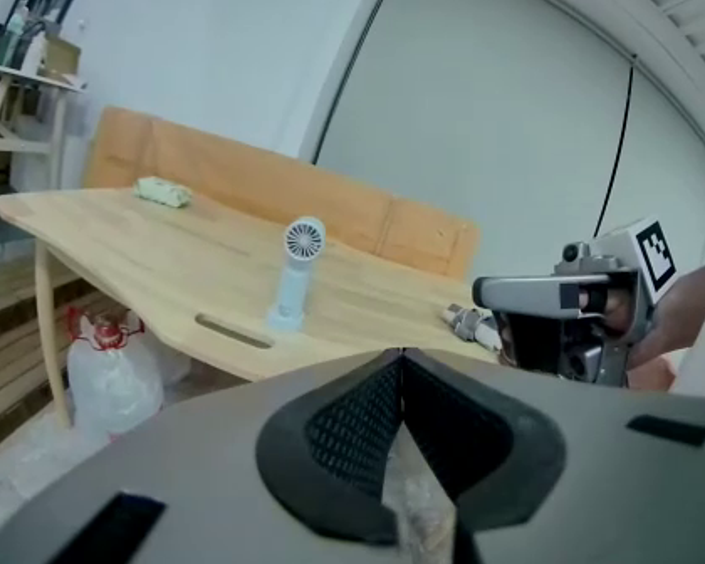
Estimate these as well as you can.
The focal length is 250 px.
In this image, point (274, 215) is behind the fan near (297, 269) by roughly 0.63 m.
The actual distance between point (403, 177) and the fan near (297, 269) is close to 0.98 m.
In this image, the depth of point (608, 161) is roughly 0.96 m.
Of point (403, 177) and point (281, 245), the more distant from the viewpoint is point (403, 177).
